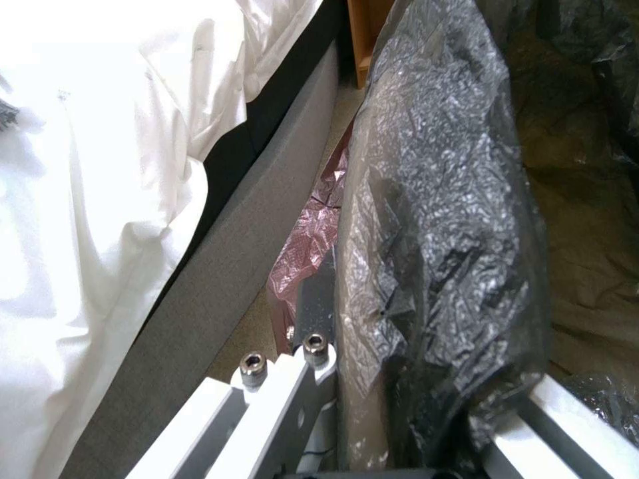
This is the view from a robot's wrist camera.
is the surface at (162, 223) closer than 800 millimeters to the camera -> Yep.
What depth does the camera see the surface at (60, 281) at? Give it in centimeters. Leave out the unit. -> 29.3
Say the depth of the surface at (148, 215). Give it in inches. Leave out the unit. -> 13.3
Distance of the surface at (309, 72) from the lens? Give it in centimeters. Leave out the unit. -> 94.8
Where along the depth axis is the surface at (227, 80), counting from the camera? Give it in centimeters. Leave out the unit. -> 44.6
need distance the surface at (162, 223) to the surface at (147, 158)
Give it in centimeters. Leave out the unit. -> 5.3
